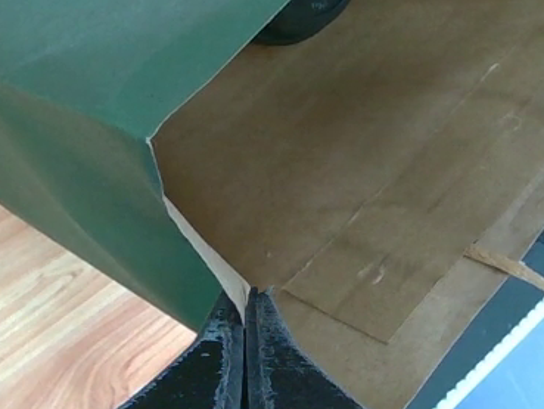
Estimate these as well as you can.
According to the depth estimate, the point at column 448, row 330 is 18.4 centimeters from the camera.
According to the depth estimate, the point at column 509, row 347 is 50.1 centimeters from the camera.
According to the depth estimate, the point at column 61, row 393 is 35.8 centimeters from the camera.
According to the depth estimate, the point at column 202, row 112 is 29.6 centimeters from the camera.
